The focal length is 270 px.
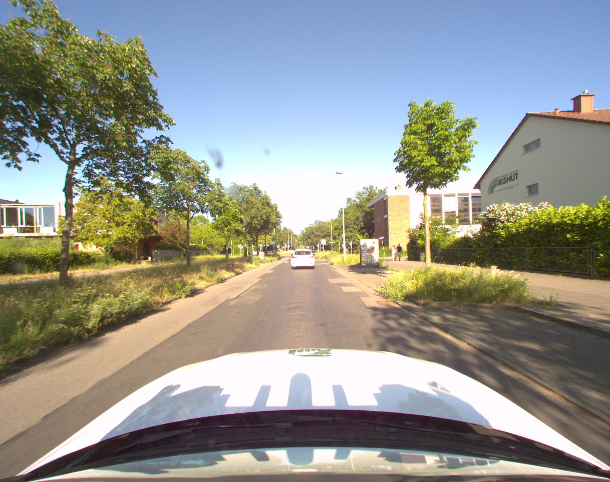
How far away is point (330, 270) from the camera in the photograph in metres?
17.9

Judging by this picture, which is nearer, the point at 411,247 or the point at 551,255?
the point at 551,255

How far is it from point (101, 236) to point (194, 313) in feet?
64.2

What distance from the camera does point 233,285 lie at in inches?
470

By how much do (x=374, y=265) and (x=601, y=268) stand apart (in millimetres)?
11121

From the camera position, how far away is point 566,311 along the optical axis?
5.12 meters

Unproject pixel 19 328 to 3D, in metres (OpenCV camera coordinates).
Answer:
(-4.06, 1.23, 3.76)

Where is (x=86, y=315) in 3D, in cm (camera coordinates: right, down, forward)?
(-428, 144, 518)

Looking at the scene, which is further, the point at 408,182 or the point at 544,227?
the point at 544,227

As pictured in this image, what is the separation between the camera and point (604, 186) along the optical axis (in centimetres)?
1255

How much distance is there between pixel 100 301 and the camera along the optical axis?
548cm

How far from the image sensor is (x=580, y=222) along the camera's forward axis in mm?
9183

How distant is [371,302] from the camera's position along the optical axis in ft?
24.8

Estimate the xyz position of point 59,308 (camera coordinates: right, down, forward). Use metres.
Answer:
(-5.22, 1.41, 5.62)

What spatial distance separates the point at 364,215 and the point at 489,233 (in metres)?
50.7

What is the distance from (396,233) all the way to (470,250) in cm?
2656

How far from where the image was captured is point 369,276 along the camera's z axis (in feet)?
44.3

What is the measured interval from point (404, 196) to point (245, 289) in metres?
37.3

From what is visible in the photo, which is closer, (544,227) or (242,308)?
(242,308)

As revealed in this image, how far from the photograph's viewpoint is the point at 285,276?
47.3ft

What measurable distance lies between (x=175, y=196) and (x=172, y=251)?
813 inches

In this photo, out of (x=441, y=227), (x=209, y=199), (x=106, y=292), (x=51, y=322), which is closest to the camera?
(x=51, y=322)

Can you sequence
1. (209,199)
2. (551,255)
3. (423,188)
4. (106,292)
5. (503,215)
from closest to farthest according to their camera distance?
1. (106,292)
2. (423,188)
3. (551,255)
4. (503,215)
5. (209,199)
